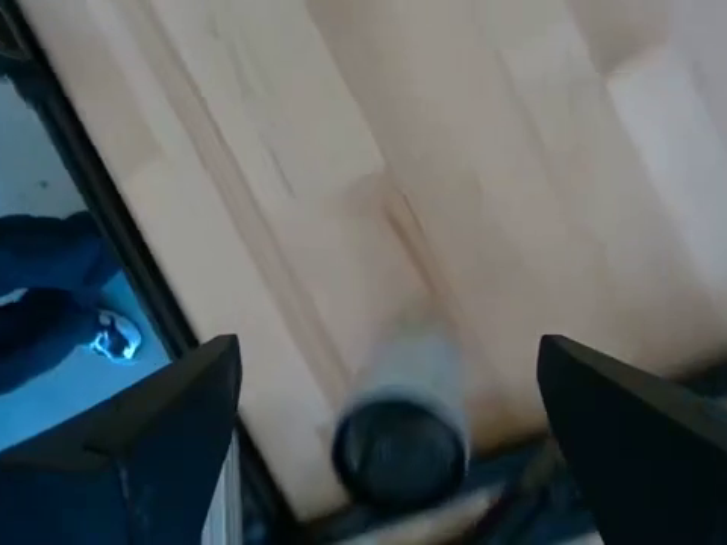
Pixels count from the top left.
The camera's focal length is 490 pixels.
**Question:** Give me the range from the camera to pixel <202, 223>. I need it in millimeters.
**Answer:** 361 mm

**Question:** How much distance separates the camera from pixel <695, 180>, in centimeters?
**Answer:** 30.4 cm

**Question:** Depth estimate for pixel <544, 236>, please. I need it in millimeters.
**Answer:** 323 mm

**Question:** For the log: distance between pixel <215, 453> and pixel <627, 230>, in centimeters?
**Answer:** 30.5 cm

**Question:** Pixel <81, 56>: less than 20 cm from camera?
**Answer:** no

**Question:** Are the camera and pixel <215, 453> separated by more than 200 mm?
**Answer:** no

